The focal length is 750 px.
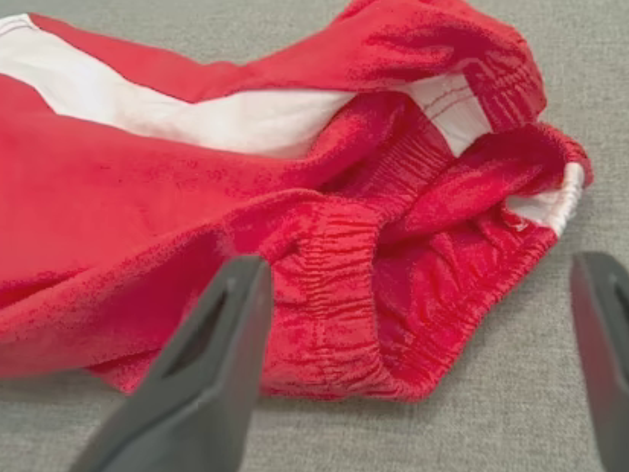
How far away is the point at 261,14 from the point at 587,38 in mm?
163

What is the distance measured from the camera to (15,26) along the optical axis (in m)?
0.38

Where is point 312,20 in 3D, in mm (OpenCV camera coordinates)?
(0, -106, 366)

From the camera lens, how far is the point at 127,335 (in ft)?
0.71

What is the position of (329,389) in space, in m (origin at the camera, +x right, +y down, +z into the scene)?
(0.004, 0.041, 0.202)

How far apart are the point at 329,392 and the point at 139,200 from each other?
8.2 centimetres

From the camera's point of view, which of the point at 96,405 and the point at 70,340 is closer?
the point at 70,340

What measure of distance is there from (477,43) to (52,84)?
7.70 inches

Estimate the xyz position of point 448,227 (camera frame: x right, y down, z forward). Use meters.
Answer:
(0.043, -0.003, 0.237)

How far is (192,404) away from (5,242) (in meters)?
0.17

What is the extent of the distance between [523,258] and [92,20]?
293 millimetres

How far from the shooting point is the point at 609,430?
8.4cm

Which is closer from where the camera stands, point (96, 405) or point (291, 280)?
point (291, 280)

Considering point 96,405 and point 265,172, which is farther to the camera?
point 96,405

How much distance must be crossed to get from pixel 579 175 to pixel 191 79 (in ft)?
0.50

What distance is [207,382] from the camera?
3.34 inches

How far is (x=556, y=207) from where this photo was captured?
0.22 m

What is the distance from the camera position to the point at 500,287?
0.21 metres

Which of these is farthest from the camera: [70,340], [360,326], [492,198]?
[492,198]

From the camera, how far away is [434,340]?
0.21 meters

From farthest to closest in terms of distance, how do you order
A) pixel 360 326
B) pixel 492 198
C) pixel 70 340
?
pixel 492 198, pixel 70 340, pixel 360 326

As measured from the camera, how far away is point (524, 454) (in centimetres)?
19.8

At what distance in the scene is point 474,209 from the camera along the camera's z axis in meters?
0.23
